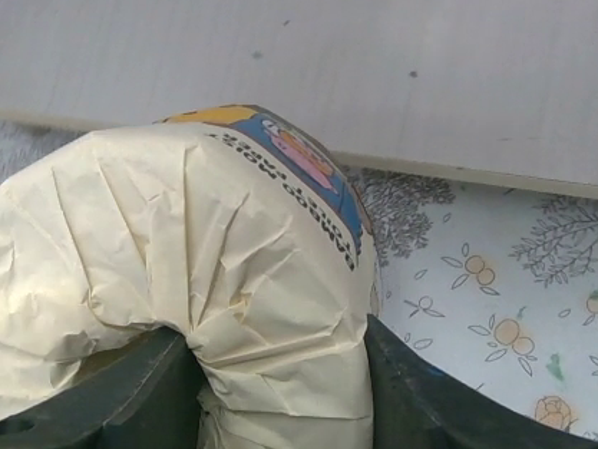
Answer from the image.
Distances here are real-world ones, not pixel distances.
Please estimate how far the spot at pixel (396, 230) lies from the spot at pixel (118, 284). ~20.6 cm
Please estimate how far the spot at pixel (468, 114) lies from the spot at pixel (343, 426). ~16.5 cm
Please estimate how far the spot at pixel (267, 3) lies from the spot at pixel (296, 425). ~21.9 cm
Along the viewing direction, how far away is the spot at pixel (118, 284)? ~11.7 cm
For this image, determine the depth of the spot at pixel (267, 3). ~27.6 cm
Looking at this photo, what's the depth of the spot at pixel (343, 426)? ~11.5 cm
